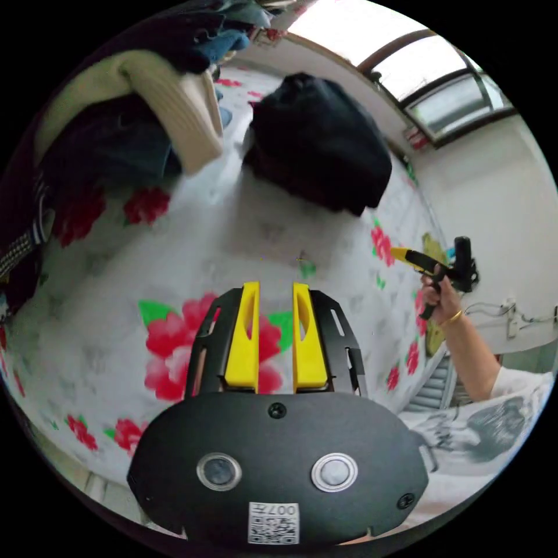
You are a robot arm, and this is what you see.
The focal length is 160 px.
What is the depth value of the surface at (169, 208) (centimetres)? I'd say 24.5 centimetres.
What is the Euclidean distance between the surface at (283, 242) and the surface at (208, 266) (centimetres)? Looks like 15.9 centimetres.
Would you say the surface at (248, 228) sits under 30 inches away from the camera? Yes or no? Yes
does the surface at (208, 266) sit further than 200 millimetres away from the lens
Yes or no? Yes
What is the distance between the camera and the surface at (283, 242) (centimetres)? Close to 33.5 centimetres.
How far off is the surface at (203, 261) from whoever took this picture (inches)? It's 10.1 inches away.
